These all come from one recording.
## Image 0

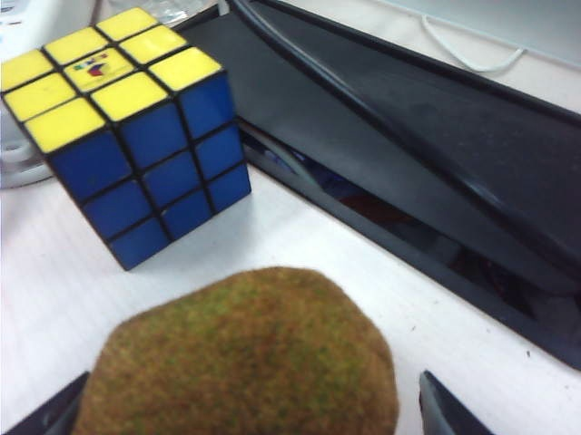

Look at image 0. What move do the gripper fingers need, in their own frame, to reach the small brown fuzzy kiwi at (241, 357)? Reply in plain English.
Looks like 1mm to the left, 18mm up and 10mm back.

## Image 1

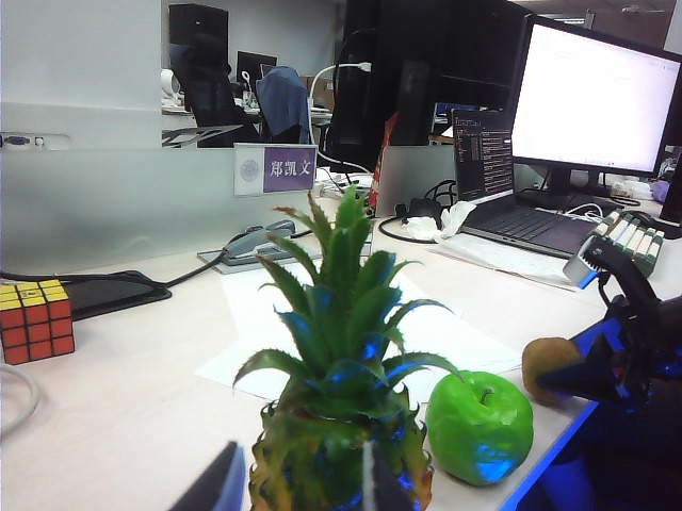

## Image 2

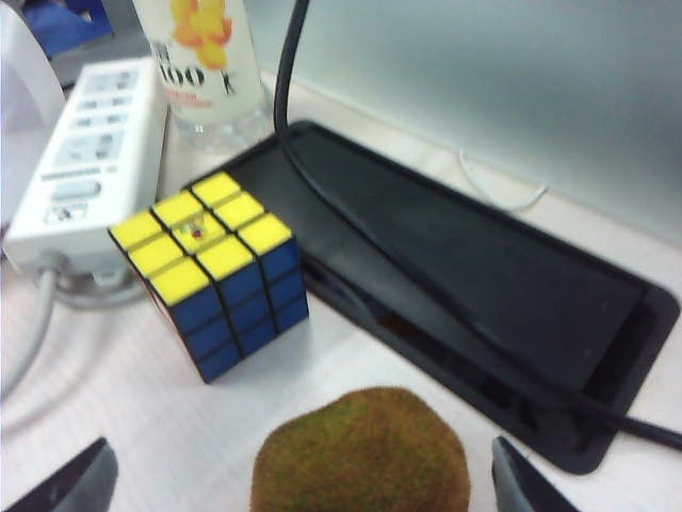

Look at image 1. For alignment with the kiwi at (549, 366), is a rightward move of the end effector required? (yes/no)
yes

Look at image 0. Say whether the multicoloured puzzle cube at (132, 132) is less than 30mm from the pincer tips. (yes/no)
no

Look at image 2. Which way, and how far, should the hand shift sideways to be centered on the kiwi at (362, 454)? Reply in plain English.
13mm to the right.

